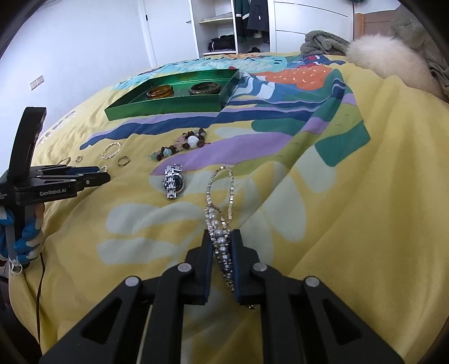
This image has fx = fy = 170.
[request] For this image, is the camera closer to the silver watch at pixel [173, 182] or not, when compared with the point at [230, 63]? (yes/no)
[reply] Yes
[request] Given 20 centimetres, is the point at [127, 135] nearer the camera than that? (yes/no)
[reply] No
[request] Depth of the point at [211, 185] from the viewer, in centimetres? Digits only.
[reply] 16
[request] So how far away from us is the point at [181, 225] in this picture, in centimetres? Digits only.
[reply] 14
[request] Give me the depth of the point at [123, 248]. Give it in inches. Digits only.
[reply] 5
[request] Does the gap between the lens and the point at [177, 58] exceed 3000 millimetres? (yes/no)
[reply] No
